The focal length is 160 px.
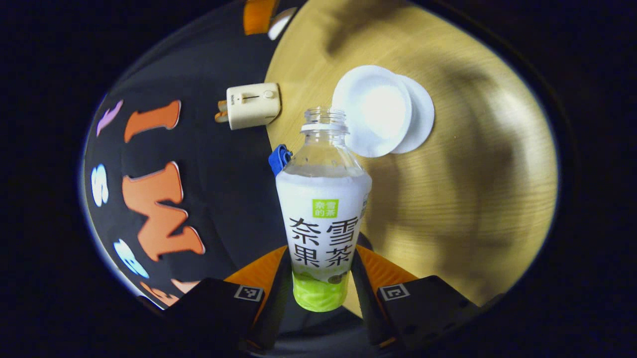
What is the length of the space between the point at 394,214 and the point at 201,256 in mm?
448

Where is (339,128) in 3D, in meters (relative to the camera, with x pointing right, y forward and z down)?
(0.012, 0.084, -0.033)

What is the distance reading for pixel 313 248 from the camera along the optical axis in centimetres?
8.6

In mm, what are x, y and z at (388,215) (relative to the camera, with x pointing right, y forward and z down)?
(83, 170, 47)

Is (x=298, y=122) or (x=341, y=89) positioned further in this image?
(x=298, y=122)

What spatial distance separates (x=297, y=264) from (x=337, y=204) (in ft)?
0.210

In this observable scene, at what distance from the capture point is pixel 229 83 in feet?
1.336

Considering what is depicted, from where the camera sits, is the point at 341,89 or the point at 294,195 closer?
the point at 294,195

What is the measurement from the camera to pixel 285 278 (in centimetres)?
9.1

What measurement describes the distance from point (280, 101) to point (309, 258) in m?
0.354

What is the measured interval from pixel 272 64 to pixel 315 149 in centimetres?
40.3

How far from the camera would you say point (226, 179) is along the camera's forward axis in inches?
14.37

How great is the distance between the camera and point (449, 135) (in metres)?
0.085

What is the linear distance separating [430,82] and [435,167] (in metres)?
0.079

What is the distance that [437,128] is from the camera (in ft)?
0.298

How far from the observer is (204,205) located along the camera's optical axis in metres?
0.324

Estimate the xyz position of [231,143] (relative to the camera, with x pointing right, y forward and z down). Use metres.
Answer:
(-0.240, 0.388, -0.116)

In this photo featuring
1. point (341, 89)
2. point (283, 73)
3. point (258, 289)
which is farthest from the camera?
point (283, 73)

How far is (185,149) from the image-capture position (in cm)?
31.3

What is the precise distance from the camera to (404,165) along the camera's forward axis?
13.2cm

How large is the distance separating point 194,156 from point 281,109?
0.885 ft

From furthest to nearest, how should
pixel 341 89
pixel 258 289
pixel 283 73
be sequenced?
1. pixel 283 73
2. pixel 341 89
3. pixel 258 289
